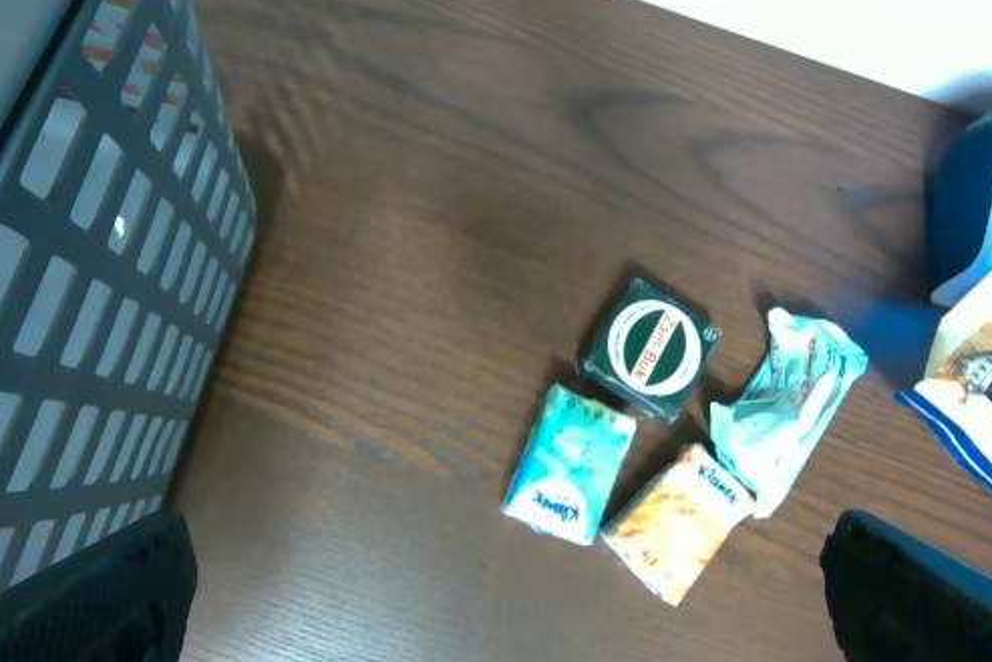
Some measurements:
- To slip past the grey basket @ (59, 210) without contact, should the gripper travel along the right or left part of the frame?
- right
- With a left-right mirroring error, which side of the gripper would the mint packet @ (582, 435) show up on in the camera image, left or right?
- left
